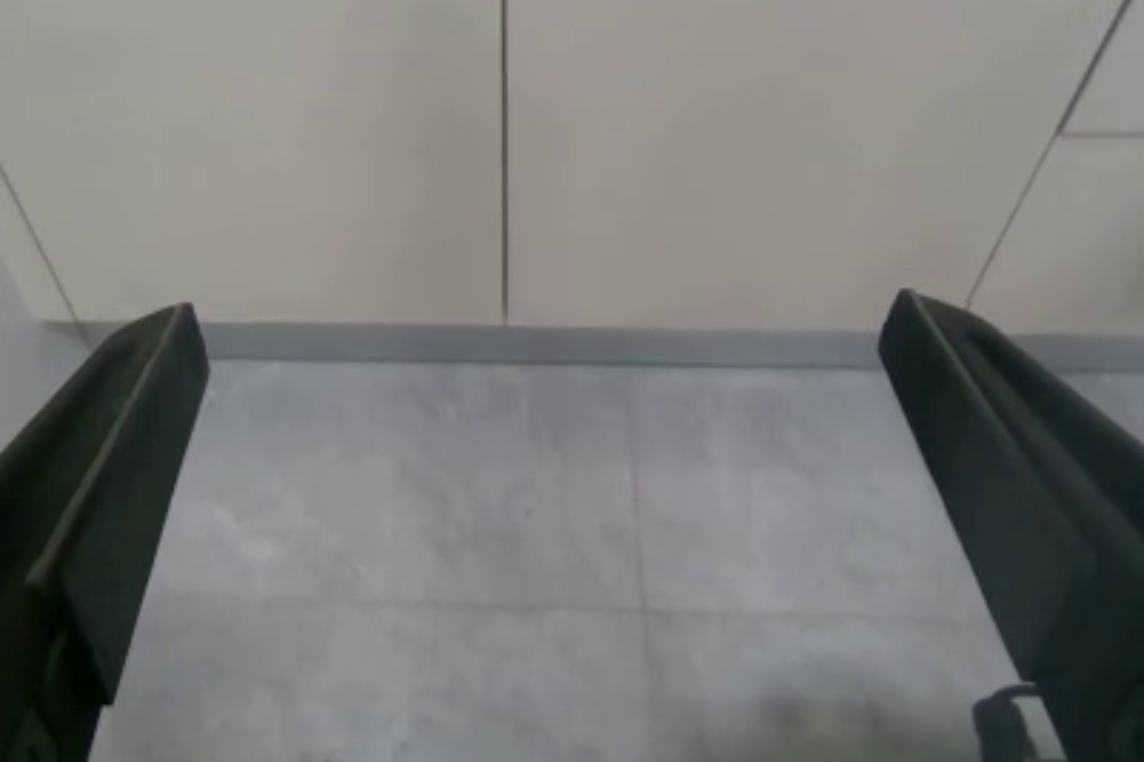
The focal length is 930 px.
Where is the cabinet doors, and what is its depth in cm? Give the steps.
Position in the image: (768, 44)
Opposite edges: (509, 87), (1074, 87)
Apparent span = 1074 - 509 = 565 px
True span: about 41.8 cm
Distance = focal length * true span / apparent span = 930 * 41.8 / 565 = 68.8 cm
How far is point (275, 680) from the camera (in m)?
0.80
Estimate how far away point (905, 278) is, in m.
0.83
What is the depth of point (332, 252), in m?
0.83
